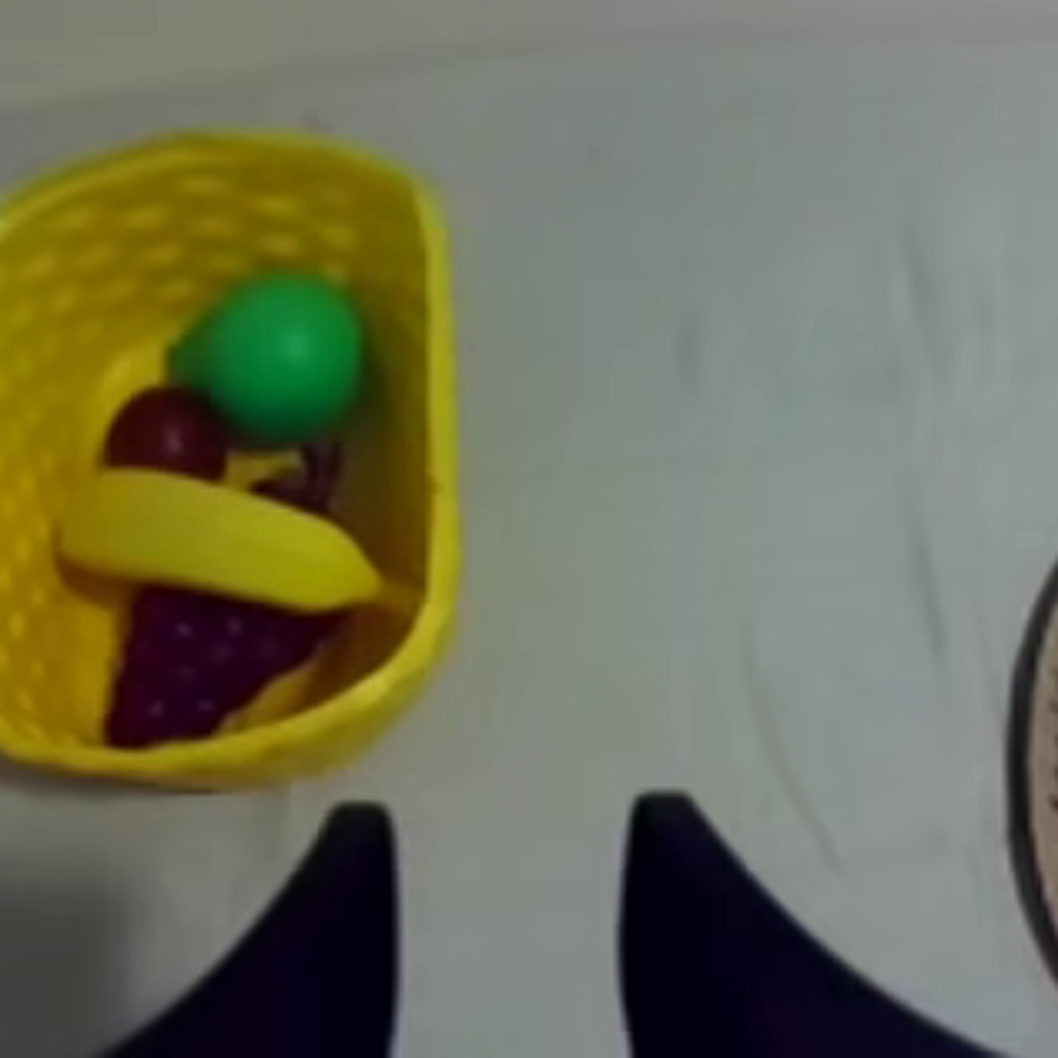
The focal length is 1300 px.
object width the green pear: 6.9 centimetres
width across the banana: 3.7 centimetres
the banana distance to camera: 44.8 centimetres
